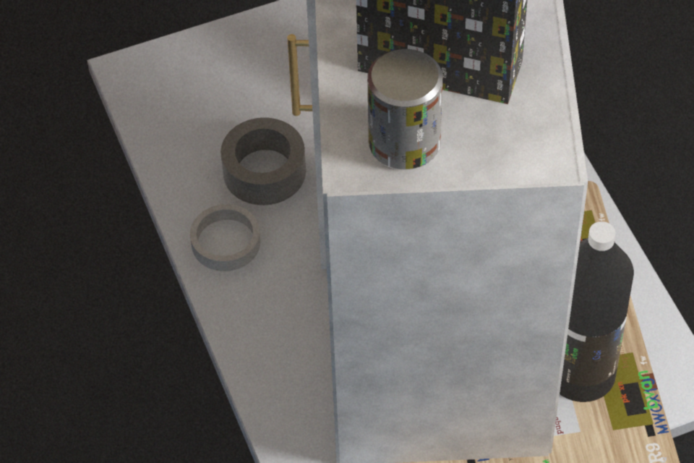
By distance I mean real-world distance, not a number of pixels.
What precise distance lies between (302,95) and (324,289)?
33.3cm

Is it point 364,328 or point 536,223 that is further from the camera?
point 364,328

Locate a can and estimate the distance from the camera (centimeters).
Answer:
(404, 108), 191.0 centimeters

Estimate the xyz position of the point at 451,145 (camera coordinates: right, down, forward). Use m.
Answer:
(0.107, -0.088, 2.013)

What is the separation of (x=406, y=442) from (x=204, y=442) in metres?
0.88

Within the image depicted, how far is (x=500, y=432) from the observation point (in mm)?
2389

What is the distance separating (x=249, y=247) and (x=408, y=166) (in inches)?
25.68

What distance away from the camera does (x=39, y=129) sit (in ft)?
11.82

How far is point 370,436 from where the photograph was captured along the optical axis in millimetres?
2384

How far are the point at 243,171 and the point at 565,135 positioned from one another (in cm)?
72.8

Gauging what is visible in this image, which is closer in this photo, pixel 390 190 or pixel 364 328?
pixel 390 190

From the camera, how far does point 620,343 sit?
7.925 ft

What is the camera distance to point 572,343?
2384 millimetres

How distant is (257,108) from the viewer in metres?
2.77

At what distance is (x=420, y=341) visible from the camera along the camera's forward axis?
7.250 feet

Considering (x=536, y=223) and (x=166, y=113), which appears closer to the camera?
(x=536, y=223)

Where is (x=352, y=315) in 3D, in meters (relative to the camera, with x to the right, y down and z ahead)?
(0.006, 0.093, 2.161)

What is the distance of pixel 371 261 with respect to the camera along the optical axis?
2076 millimetres
